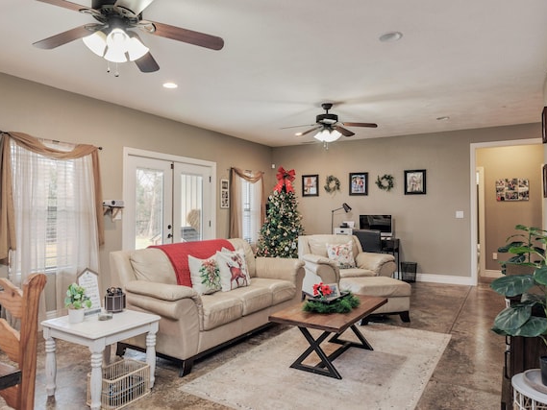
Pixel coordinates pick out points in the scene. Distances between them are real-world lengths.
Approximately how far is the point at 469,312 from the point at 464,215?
235 cm

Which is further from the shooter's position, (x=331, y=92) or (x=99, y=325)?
(x=331, y=92)

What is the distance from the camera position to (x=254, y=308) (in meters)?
3.70

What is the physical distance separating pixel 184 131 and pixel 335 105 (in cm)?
245

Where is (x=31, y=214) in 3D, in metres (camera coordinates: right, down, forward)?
(-2.52, 0.10, 4.05)

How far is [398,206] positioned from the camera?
7308mm

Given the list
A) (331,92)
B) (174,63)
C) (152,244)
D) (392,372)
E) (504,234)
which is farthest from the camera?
(504,234)

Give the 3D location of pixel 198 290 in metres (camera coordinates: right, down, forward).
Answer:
(-0.69, 0.79, 3.60)

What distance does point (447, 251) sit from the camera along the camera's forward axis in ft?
22.6

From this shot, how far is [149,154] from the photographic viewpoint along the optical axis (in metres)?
5.50

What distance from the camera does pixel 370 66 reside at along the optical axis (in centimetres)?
377

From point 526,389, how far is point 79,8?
9.38 feet

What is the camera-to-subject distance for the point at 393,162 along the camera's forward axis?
7.33 metres

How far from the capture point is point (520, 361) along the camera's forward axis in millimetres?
1968

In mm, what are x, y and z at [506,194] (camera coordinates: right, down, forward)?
(4244, -193, 7249)

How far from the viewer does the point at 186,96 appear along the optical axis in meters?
4.73

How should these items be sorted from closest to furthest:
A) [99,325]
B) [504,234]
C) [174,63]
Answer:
[99,325], [174,63], [504,234]

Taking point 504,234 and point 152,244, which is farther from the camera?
point 504,234

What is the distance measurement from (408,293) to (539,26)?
109 inches

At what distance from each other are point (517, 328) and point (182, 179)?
5209 mm

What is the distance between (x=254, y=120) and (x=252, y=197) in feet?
7.17

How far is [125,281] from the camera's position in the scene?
329 centimetres

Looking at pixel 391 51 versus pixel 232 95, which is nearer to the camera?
pixel 391 51
